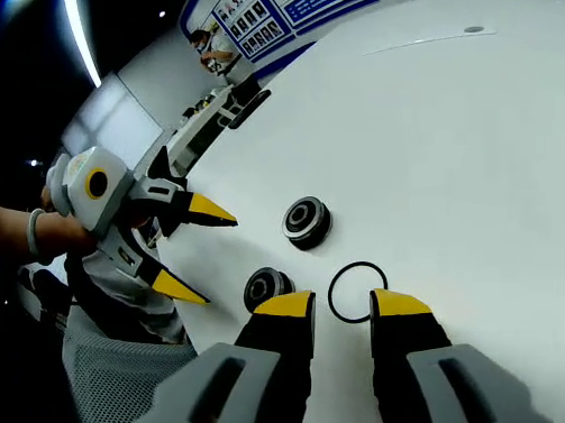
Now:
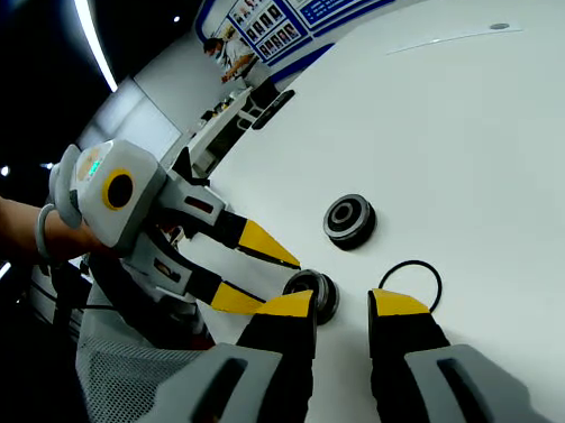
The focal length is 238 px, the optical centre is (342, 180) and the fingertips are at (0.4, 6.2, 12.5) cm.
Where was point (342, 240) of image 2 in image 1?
[297, 241]
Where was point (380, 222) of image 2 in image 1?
[335, 223]
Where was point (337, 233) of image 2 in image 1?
[293, 234]
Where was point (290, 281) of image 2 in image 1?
[251, 277]
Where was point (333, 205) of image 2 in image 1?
[291, 207]
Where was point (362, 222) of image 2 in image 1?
[316, 224]
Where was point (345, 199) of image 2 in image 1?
[302, 201]
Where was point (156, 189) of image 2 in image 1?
[126, 187]
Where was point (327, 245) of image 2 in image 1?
[285, 244]
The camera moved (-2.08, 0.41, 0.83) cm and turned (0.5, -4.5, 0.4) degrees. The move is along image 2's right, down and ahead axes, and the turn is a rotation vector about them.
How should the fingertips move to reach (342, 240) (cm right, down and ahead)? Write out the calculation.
In image 1: (297, 241)
Lens distortion: small
With the camera's turn undone = (297, 241) rotated by (-0.5, 4.5, -0.4) degrees = (316, 243)
Disparity in x = 316 - 342 = -26 px
Pixels from centre = 316 - 342 = -26 px
Depth = (focal length × move right - pixels from centre × move ahead) / disparity = (238 × (-2.08) - (-26) × 0.83) / (-26) = (-495.04 - (-21.58)) / (-26) = -473.46 / (-26) = 18.2 cm
Right of the camera = (x - centre x) × depth / focal length = (342 - 342) × 18.2 / 238 = 0.0 cm
Down from the camera = (y - centre y) × depth / focal length = (240 - 180) × 18.2 / 238 = 4.6 cm
From the fingertips = (right, down, depth) - fingertips = (0.0, 4.6, 18.2) - (0.4, 6.2, 12.5) = (-0.4, -1.6, 5.7) cm
Would closing now pinch that exact spot? no
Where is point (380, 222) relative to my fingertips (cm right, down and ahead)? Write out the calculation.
In image 1: (335, 223)
Lens distortion: small
With the camera's turn undone = (335, 223) rotated by (-0.5, 4.5, -0.4) degrees = (354, 225)
Disparity in x = 354 - 380 = -26 px
Pixels from centre = 354 - 342 = 12 px
Depth = (focal length × move right - pixels from centre × move ahead) / disparity = (238 × (-2.08) - 12 × 0.83) / (-26) = (-495.04 - 9.96) / (-26) = -505 / (-26) = 19.4 cm
Right of the camera = (x - centre x) × depth / focal length = (380 - 342) × 19.4 / 238 = 3.1 cm
Down from the camera = (y - centre y) × depth / focal length = (222 - 180) × 19.4 / 238 = 3.4 cm
From the fingertips = (right, down, depth) - fingertips = (3.1, 3.4, 19.4) - (0.4, 6.2, 12.5) = (2.7, -2.8, 6.9) cm
Would closing now pinch that exact spot? no
